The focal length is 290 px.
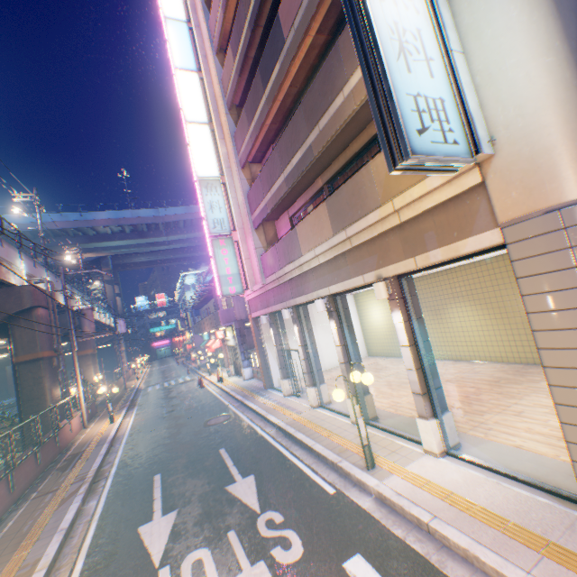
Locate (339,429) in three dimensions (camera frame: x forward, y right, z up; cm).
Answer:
(916, 162, -448)

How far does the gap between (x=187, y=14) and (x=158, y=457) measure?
25798 millimetres

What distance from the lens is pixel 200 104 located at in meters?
17.3

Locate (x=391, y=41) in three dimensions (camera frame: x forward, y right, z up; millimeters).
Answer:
(3900, 1396, 3334)

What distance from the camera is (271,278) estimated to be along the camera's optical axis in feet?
42.5

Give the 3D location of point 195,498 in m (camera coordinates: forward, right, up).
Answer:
(7.52, -2.43, -5.46)

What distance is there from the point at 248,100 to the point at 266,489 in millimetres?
13855

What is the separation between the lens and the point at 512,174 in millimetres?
4352

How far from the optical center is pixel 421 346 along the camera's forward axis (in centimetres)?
695

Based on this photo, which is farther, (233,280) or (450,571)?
(233,280)

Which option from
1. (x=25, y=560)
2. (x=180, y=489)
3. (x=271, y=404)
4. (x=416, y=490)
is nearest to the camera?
(x=416, y=490)

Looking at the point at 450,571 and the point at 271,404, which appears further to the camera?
the point at 271,404

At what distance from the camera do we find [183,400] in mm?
19938

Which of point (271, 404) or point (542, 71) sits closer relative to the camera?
point (542, 71)

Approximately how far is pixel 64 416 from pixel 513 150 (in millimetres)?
25788

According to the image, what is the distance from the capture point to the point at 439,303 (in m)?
14.3

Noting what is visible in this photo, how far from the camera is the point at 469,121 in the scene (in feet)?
14.6

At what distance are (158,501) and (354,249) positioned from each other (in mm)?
8641

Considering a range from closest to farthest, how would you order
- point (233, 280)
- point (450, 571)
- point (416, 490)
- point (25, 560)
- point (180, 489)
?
point (450, 571) < point (416, 490) < point (25, 560) < point (180, 489) < point (233, 280)

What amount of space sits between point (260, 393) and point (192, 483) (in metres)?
7.97

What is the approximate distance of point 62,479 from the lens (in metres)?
10.3

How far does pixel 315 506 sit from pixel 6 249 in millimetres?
21294

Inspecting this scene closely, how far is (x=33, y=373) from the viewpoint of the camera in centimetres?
1752
